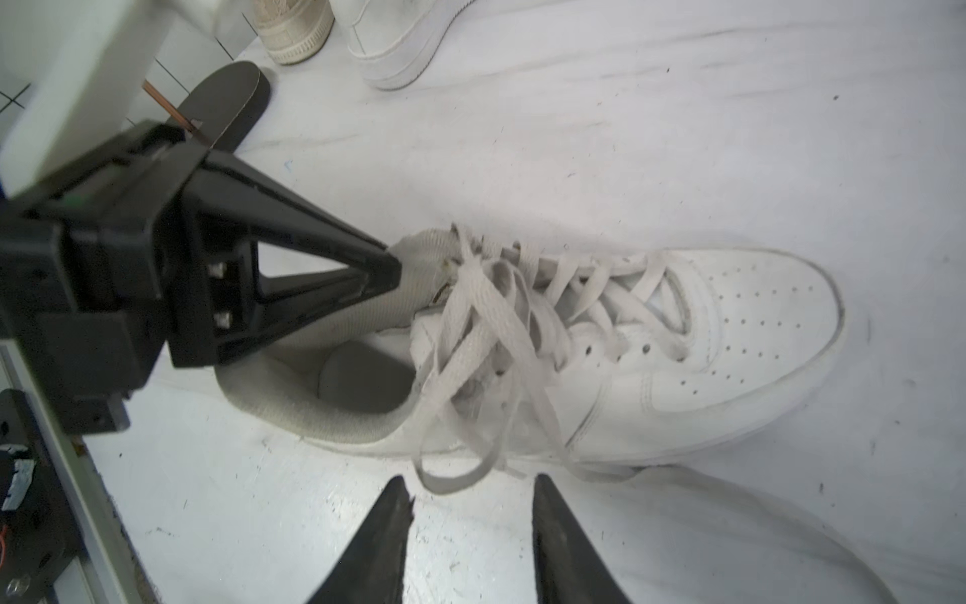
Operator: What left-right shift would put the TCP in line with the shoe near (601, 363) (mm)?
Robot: Right by 60 mm
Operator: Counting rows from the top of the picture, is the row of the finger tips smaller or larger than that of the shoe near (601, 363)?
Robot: Larger
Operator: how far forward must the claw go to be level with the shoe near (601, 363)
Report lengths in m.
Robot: 0.066 m
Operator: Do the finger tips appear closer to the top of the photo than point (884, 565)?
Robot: Yes
